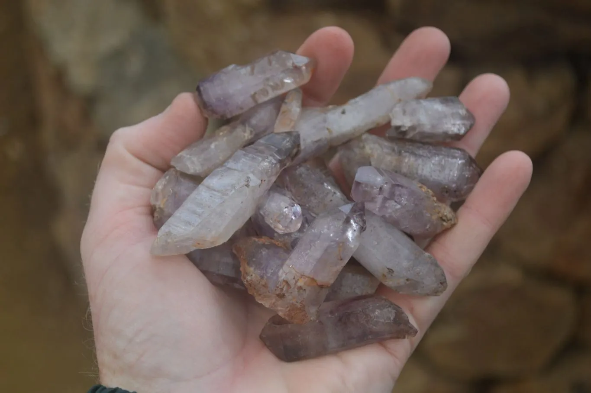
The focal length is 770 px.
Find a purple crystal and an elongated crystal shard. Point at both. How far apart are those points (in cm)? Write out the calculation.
Purple crystal: at (338, 329), depth: about 26.0 cm
Elongated crystal shard: at (375, 241), depth: about 26.9 cm
Difference across the image: about 3.2 cm
Depth difference = 26.9 - 26.0 = 0.9 cm
Total distance = sqrt(difference across the image^2 + depth difference^2) = sqrt(3.2^2 + 0.9^2) = 3.3 cm
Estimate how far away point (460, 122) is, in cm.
29.3
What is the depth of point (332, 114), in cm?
29.4
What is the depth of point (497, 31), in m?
0.36
